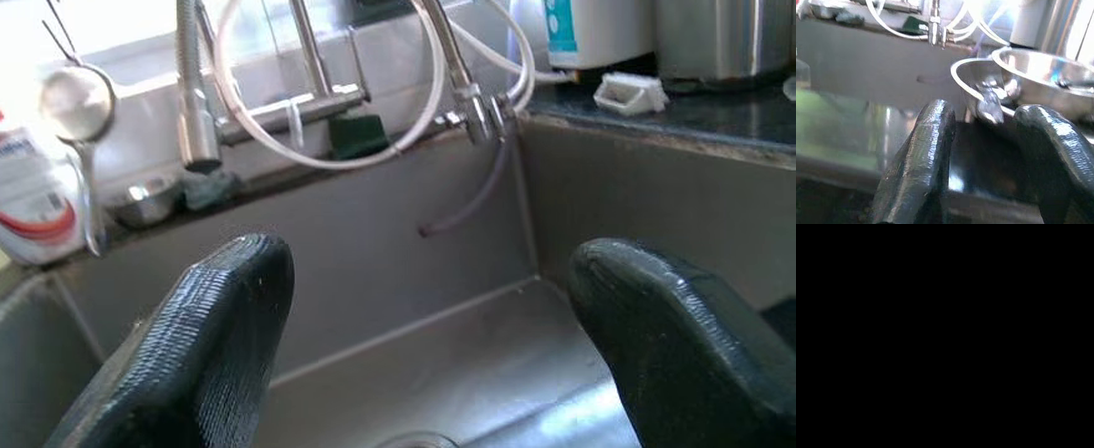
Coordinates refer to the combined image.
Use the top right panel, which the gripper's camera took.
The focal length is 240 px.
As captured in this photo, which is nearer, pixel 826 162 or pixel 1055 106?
pixel 826 162

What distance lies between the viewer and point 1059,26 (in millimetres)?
332

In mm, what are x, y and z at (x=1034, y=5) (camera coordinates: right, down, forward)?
(163, -195, 418)

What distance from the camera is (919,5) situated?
55.3cm

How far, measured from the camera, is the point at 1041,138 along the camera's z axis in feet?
0.247

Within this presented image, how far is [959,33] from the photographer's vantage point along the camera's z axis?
44.8 centimetres

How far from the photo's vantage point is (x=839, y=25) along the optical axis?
58.0 centimetres

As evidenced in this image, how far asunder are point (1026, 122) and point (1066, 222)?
0.035 m

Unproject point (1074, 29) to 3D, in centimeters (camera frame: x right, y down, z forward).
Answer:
(18.3, -11.7, 32.2)

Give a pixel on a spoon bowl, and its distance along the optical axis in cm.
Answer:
[989, 104], 14.7 cm

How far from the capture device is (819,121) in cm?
15.4

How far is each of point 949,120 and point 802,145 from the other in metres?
0.093

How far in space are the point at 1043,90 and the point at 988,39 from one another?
1.224 ft

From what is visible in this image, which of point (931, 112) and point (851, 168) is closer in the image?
point (931, 112)

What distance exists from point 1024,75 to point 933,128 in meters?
0.139

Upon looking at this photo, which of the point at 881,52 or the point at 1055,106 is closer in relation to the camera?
the point at 1055,106

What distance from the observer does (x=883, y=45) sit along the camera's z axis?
1.906 ft

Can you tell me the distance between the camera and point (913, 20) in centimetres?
58.5
